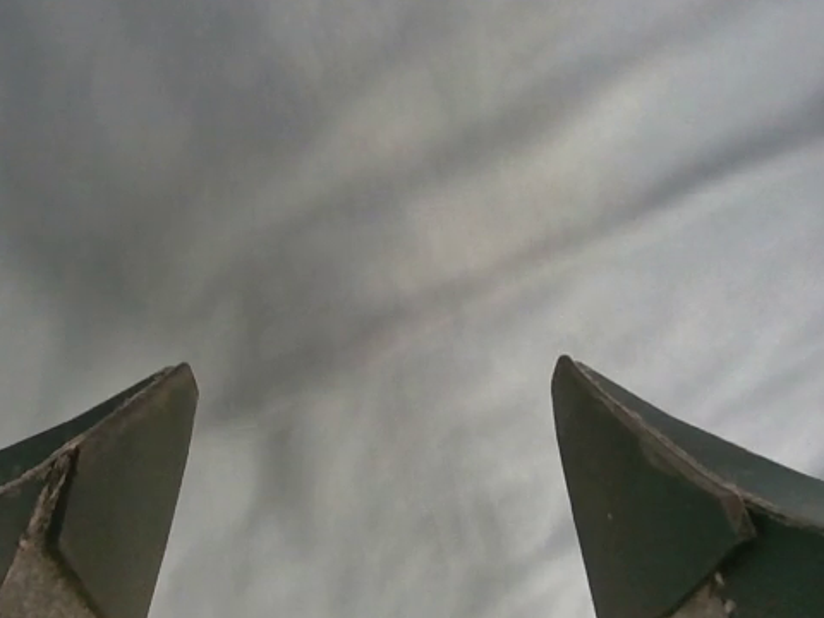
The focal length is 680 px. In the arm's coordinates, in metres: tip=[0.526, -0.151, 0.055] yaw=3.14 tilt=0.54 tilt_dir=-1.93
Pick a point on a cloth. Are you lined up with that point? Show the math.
Cloth: pixel (361, 148)
Spot straight below the gripper: (340, 306)
Offset right in the picture: about 0.006 m
Offset up in the picture: about 0.043 m
Picture right, in the arm's axes = (cos(yaw), sin(yaw)) = (cos(3.14), sin(3.14)) = (-1.000, 0.002)
Picture up, in the arm's axes = (-sin(yaw), cos(yaw)) = (-0.002, -1.000)
Move = offset right * picture right + offset up * picture up = 0.006 * (-1.000, 0.002) + 0.043 * (-0.002, -1.000) = (-0.006, -0.043) m
Goal = tip + move = (0.526, -0.151) + (-0.006, -0.043) = (0.520, -0.194) m
Length of the move = sqrt((-0.006)^2 + (-0.043)^2) = 0.043 m
Lined up (within 0.02 m)? 0.043 >= 0.02, so no
